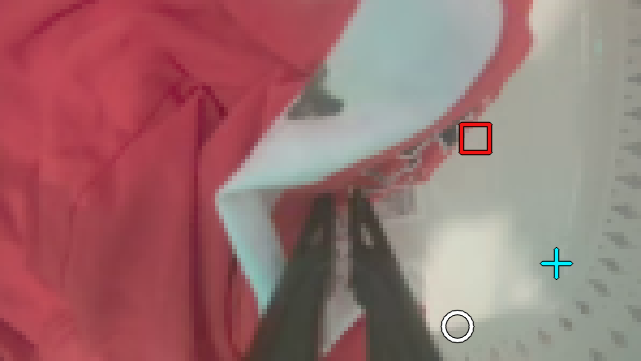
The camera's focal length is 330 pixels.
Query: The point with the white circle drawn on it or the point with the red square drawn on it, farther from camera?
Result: The point with the white circle drawn on it
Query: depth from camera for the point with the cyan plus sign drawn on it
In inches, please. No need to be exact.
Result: 5 inches
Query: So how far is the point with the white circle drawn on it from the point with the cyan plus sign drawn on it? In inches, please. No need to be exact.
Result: 2 inches
